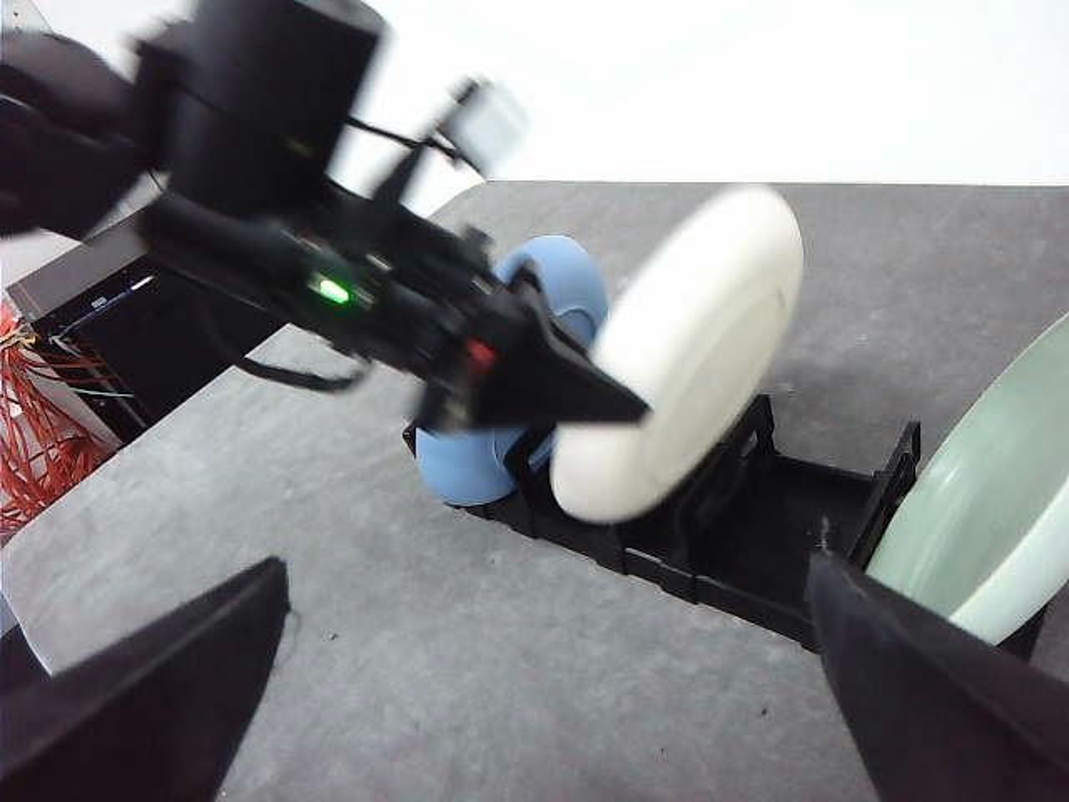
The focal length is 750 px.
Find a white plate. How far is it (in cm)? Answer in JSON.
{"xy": [692, 335], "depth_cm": 31.9}
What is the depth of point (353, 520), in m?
0.626
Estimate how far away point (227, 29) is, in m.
0.252
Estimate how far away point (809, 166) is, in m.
0.779
